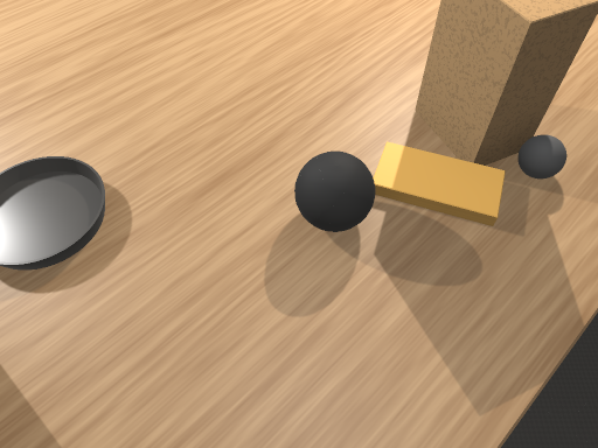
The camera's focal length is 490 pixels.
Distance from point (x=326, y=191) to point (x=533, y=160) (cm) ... 19.7
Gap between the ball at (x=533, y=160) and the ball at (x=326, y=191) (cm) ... 14.4
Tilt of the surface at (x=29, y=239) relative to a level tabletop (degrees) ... 0
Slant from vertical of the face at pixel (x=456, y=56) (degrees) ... 0
